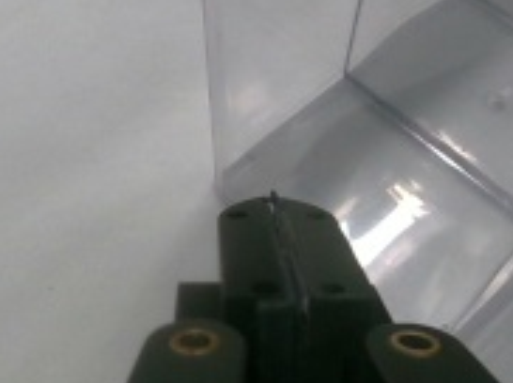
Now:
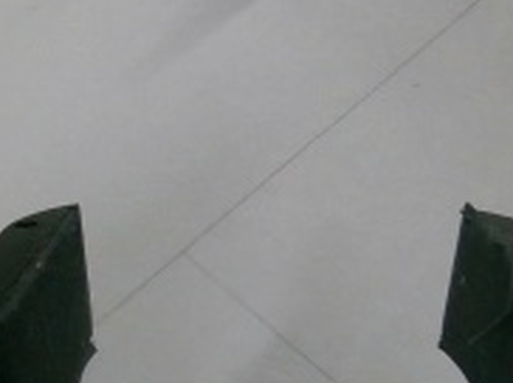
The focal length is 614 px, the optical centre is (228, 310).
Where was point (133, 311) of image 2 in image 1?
out of view
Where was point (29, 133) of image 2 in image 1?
out of view
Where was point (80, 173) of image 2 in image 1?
out of view
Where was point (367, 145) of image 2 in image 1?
out of view
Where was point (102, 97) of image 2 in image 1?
out of view
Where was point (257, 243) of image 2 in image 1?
out of view
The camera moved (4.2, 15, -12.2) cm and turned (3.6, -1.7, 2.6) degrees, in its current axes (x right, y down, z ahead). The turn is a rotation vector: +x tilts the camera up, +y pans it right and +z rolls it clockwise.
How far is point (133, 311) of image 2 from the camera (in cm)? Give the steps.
In image 1: out of view, so can't triangulate
Depth by eye ≈ 16.5 cm
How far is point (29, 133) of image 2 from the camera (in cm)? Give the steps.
In image 1: out of view, so can't triangulate
Depth by eye ≈ 19.7 cm
